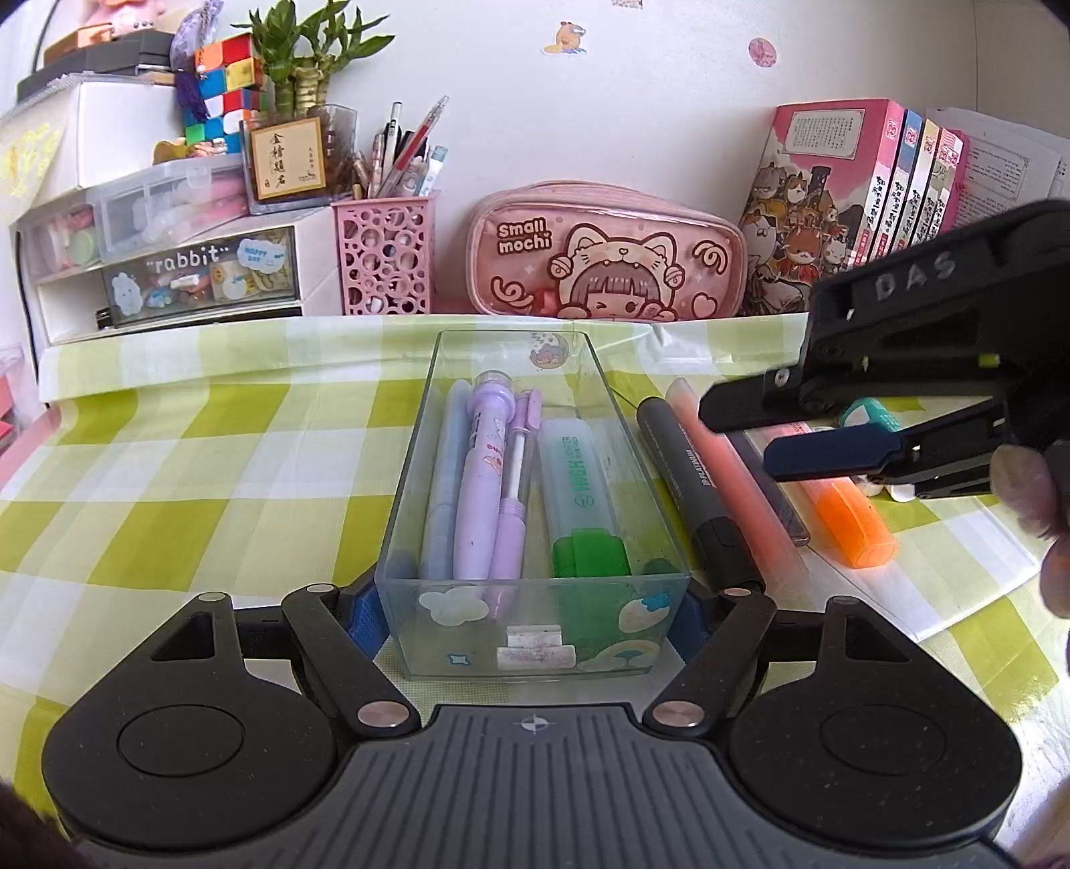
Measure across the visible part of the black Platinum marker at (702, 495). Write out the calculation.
Actual size ≈ 1.7 cm
Opposite edges: (677, 507), (716, 489)
Apparent size = √((716 - 677)² + (507 - 489)²) = 43 px
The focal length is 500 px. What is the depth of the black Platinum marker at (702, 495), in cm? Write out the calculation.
Depth = focal length · actual size / apparent size = 500 · 1.7 / 43 = 19.8 cm
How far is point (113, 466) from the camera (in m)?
0.203
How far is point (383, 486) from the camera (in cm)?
20.8
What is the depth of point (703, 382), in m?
0.312
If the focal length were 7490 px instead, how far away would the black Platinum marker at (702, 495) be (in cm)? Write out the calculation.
Depth = focal length · actual size / apparent size = 7490 · 1.7 / 43 = 296.1 cm
